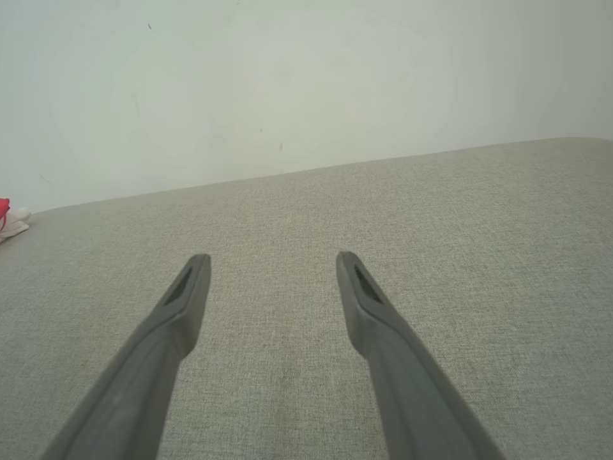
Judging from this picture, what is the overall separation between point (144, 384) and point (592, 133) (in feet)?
2.531

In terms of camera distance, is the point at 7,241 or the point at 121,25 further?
the point at 121,25

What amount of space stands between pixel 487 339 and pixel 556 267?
0.286 ft

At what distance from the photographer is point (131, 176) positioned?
69.2 centimetres

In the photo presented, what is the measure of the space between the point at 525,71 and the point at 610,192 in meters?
0.335

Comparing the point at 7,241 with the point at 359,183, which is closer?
the point at 359,183

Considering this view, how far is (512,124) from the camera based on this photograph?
1.910 feet

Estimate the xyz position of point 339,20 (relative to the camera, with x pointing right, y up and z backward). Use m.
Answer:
(0.051, 0.335, -0.525)

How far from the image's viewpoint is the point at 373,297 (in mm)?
93

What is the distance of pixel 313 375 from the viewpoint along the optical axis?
0.188m

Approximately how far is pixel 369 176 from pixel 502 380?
279mm

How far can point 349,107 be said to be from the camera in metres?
0.589

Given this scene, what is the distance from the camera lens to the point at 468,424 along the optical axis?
0.180ft

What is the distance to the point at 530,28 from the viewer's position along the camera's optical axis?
0.511 m

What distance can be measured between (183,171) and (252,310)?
1.742ft

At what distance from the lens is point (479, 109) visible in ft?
1.886

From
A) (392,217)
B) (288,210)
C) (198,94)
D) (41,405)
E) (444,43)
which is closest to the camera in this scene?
(41,405)

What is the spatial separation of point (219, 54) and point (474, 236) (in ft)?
1.702

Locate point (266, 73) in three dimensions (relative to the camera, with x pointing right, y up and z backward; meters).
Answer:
(-0.072, 0.276, -0.571)

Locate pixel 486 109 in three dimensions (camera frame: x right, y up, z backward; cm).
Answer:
(31.0, 20.8, -57.4)

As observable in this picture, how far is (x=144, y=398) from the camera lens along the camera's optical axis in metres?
0.059

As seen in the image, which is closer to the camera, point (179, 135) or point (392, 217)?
point (392, 217)

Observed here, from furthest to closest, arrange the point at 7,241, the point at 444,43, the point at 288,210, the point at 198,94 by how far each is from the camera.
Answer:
the point at 198,94 > the point at 444,43 > the point at 7,241 > the point at 288,210
